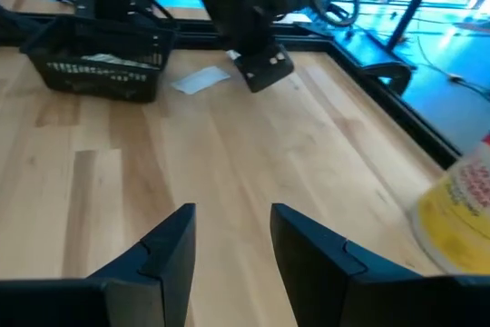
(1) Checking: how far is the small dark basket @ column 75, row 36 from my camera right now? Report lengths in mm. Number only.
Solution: 398
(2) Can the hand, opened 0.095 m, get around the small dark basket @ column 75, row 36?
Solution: no
